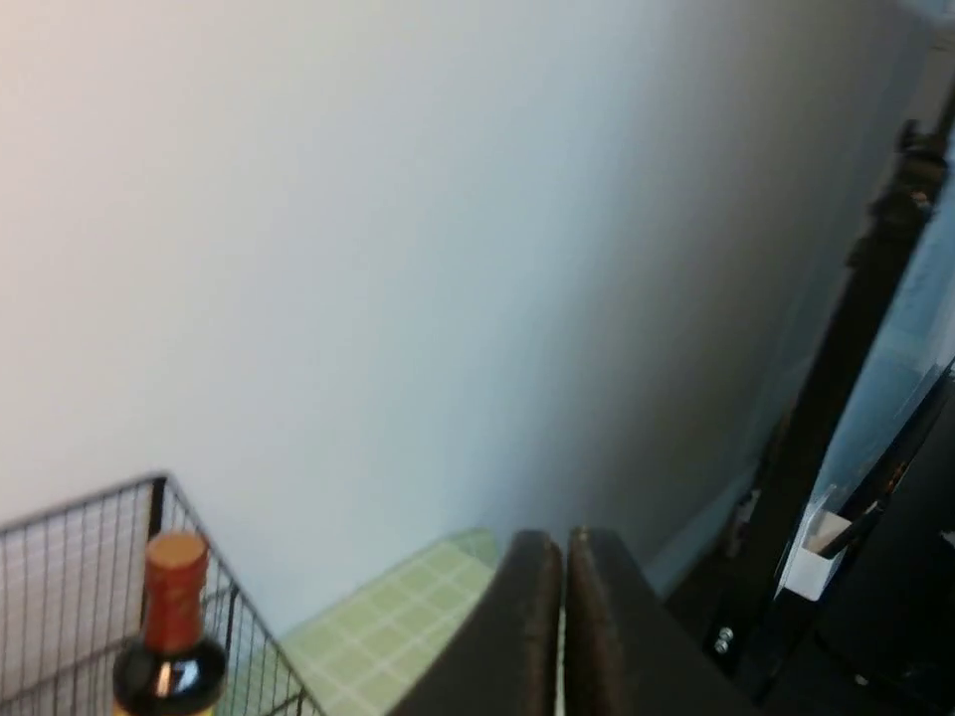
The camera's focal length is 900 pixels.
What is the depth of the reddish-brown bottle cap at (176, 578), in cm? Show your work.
True size ≈ 6.6 cm
Endpoints: (176, 531), (176, 650)
Size in pixels = 650 − 531 = 119 px
Distance from the camera = focal length × true size / size in pixels = 900 × 6.6 / 119 = 49.9 cm
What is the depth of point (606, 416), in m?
1.256
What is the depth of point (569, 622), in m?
0.103
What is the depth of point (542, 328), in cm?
98.8
